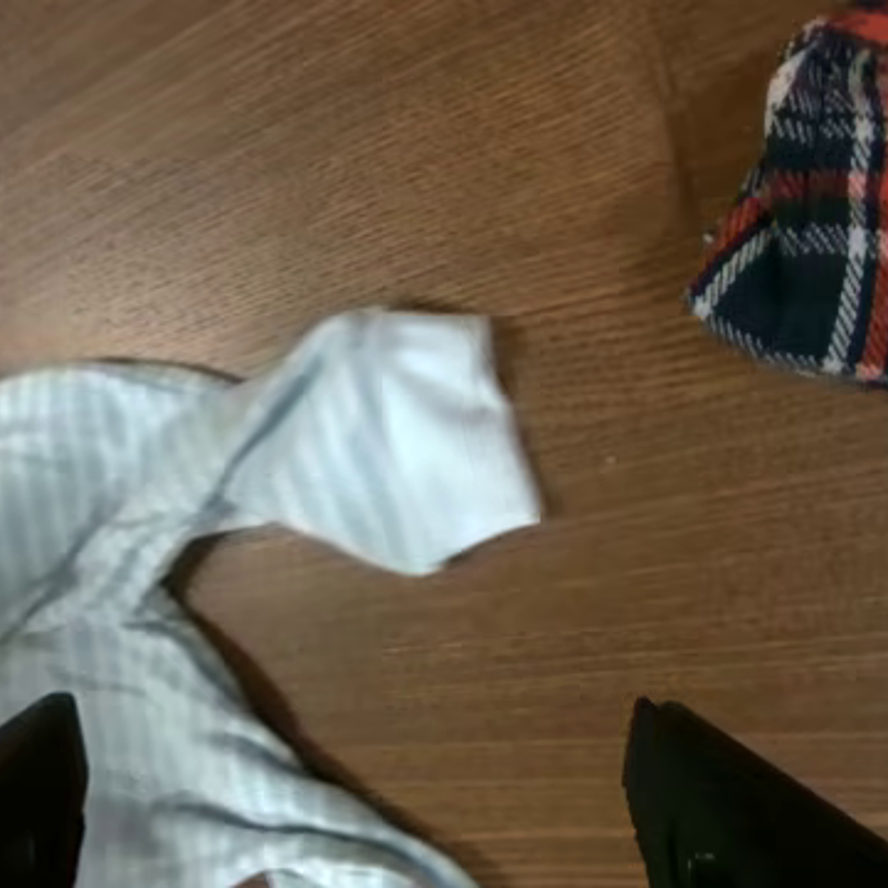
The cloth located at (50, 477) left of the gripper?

Yes.

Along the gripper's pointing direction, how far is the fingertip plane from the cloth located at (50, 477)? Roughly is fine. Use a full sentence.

Along the tool axis, the cloth located at (50, 477) sits beyond the tool tip by 0.18 m.

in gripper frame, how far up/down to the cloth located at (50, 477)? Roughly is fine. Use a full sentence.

The up/down move of the end effector in its own frame that lines it up with the cloth located at (50, 477) is 0.06 m down.

